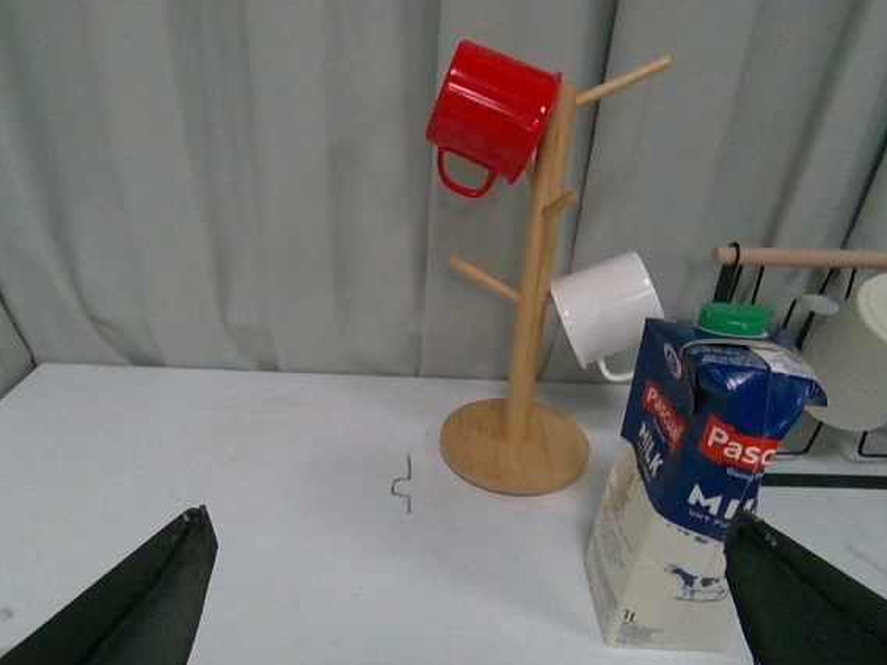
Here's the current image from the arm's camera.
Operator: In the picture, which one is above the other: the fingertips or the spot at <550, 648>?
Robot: the fingertips
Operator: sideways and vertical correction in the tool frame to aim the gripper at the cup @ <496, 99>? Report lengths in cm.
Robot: 4.9 cm right, 3.0 cm up
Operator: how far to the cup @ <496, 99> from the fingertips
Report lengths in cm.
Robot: 33.2 cm
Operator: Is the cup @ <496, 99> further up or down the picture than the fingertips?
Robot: up
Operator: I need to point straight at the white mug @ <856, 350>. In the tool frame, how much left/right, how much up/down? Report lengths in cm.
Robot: 30.6 cm right, 12.6 cm down
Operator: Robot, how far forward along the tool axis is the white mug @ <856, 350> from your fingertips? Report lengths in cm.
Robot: 30.3 cm
